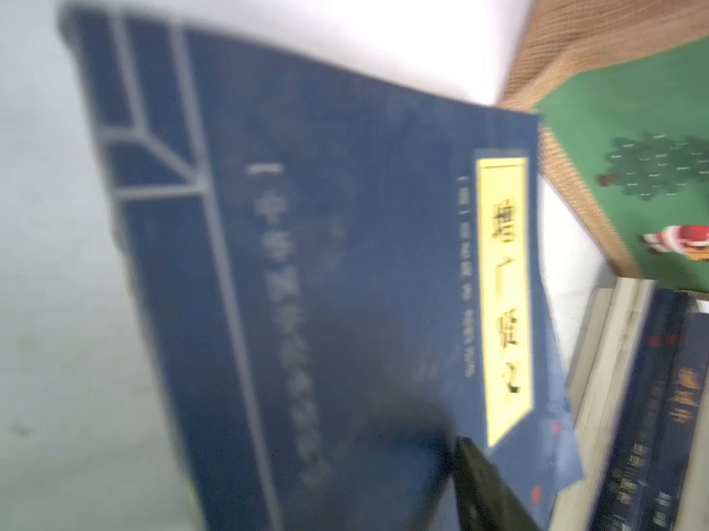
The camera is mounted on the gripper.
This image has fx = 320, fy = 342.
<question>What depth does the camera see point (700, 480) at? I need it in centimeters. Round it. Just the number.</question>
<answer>15</answer>
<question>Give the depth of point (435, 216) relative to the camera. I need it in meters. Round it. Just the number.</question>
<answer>0.09</answer>
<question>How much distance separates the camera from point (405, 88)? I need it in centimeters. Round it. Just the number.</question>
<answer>8</answer>
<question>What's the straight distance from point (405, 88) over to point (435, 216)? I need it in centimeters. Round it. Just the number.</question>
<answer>3</answer>
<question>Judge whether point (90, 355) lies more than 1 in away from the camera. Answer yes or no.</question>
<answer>Yes</answer>
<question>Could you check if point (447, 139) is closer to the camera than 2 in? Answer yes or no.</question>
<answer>No</answer>
